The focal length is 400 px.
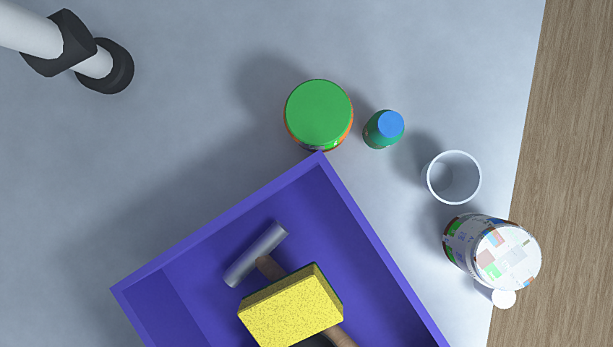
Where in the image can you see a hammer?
[273, 272]

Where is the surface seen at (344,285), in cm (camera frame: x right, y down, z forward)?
(5.5, 16.2, 58.2)

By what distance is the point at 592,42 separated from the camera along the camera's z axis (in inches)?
52.47

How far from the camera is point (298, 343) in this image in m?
0.58

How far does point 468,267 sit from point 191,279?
38.0 cm

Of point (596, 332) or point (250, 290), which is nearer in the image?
point (250, 290)

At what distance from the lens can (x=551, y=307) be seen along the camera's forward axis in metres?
1.34

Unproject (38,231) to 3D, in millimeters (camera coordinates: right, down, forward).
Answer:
(-403, 88, 607)

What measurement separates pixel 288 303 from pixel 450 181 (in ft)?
0.93

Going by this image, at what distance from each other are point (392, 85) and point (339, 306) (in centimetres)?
31.4

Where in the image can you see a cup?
(452, 177)

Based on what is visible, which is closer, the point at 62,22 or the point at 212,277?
the point at 62,22

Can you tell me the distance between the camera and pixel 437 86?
0.58 meters

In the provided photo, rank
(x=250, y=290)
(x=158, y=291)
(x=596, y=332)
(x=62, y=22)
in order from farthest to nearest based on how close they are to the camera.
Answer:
(x=596, y=332) → (x=250, y=290) → (x=158, y=291) → (x=62, y=22)

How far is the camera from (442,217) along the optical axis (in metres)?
0.58

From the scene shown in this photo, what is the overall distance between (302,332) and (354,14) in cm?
44.2

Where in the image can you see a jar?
(492,251)

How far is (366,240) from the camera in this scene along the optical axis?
581 mm

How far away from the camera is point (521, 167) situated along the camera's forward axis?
134.3cm

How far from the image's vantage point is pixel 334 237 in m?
0.58
